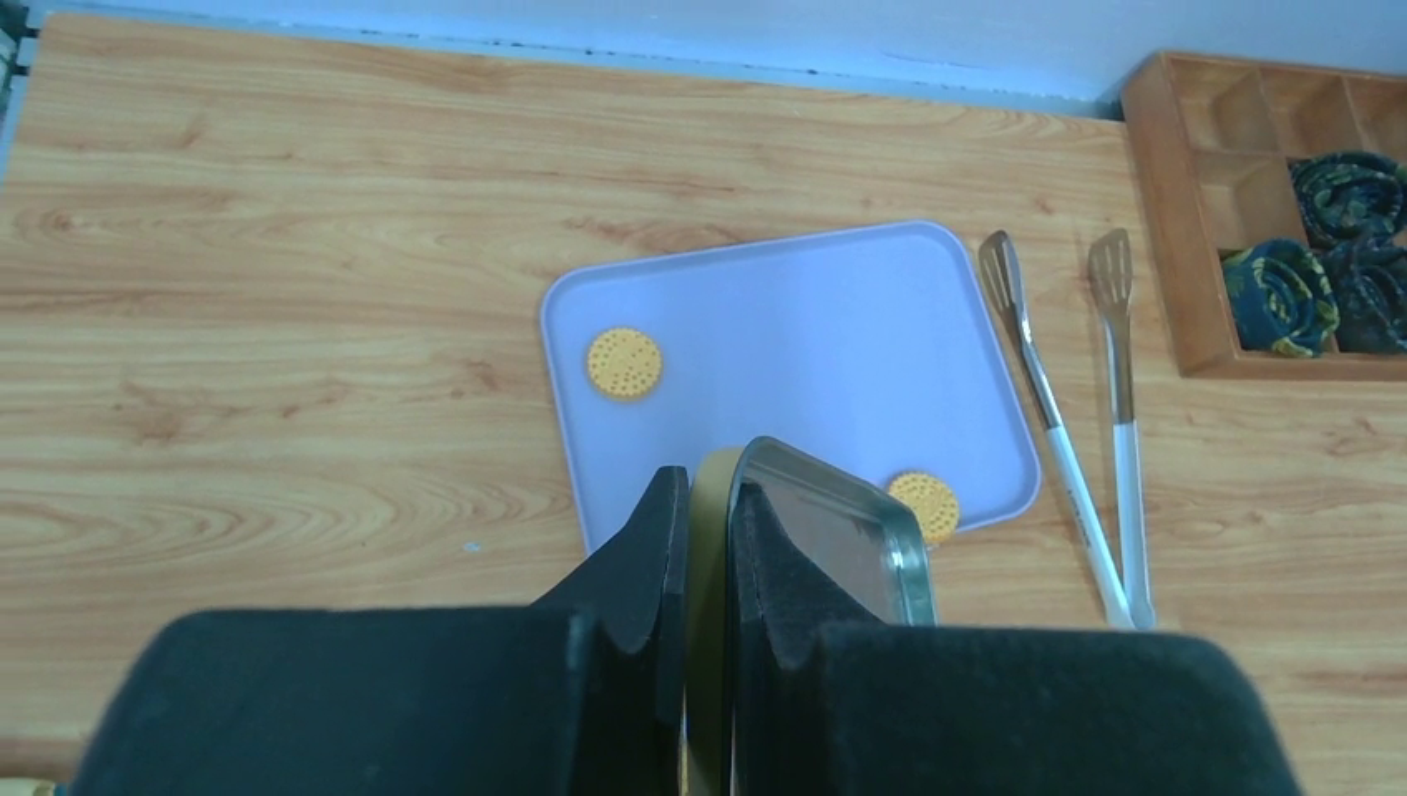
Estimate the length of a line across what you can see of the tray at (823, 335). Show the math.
Physical span ~ 31.2 cm
Edge pixels: (561, 428), (1005, 366)
Span in the image = sqrt((1005 - 561)**2 + (428 - 366)**2) = 448 px
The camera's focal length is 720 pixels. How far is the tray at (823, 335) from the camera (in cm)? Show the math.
Depth = focal length * physical span / span in the image = 720 * 31.2 / 448 = 50.1 cm
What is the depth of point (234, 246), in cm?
44.4
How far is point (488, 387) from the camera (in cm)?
44.8
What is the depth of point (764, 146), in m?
0.532
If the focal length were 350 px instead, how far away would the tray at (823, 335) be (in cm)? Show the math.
Depth = focal length * physical span / span in the image = 350 * 31.2 / 448 = 24.4 cm
